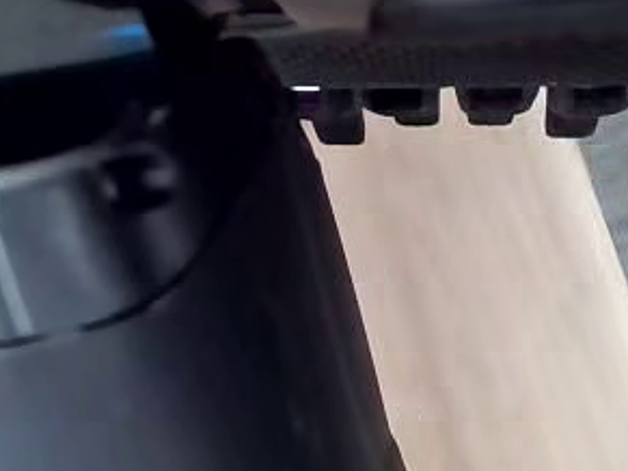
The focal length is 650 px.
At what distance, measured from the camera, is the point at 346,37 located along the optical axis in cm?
7.1

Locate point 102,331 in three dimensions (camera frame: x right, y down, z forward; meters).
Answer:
(-0.016, 0.007, 0.051)

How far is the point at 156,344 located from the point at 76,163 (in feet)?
0.046

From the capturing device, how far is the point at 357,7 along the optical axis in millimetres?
62

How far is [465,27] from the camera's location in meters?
0.062

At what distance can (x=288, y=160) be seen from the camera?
62 millimetres

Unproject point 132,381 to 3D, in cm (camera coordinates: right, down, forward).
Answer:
(-1.4, 1.1, 5.2)

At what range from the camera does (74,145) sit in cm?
5.5

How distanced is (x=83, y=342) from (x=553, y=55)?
6.0cm

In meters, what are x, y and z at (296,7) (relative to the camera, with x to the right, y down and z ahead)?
(-0.001, -0.021, 0.063)

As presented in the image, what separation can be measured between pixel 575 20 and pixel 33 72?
47 mm

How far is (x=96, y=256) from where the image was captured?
0.049 metres

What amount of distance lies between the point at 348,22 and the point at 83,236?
3.4cm

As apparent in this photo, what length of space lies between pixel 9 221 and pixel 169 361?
0.048 feet

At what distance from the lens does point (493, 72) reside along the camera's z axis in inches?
3.26

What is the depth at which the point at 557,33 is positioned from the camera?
0.065m

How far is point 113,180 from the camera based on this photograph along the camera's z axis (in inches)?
1.90
